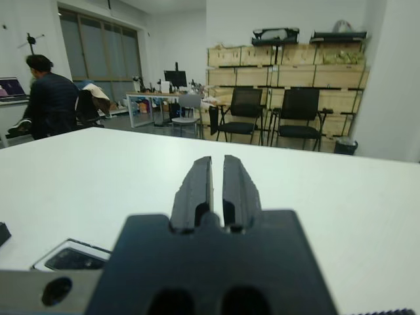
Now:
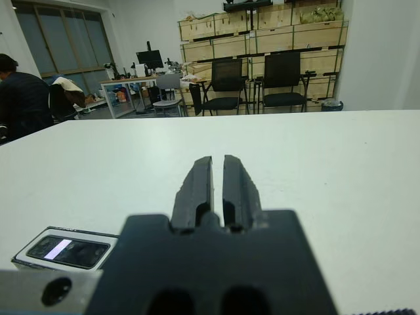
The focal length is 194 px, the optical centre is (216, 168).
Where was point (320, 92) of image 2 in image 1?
[336, 129]
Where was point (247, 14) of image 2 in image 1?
[272, 50]
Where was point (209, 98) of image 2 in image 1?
[226, 121]
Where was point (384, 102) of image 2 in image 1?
[400, 148]
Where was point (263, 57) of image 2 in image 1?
[283, 90]
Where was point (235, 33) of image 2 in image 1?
[259, 65]
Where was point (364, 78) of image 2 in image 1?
[381, 122]
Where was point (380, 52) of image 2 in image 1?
[400, 99]
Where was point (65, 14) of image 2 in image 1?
[105, 27]
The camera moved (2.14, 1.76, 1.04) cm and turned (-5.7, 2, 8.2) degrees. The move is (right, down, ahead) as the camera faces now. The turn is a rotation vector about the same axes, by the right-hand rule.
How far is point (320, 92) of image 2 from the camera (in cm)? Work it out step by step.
Match in image 1: (336, 129)
Lens distortion: small
Without the rotation = (336, 129) rotated by (5.7, -2, -8.2) degrees = (322, 93)
Parallax in x = 322 - 320 = 2 px, too small to triangulate
Estimated depth ≈ 234.1 cm
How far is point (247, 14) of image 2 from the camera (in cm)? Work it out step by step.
Match in image 1: (272, 50)
Lens distortion: small
Without the rotation = (272, 50) rotated by (5.7, -2, -8.2) degrees = (249, 16)
Parallax in x = 249 - 247 = 2 px, too small to triangulate
Estimated depth ≈ 241.3 cm
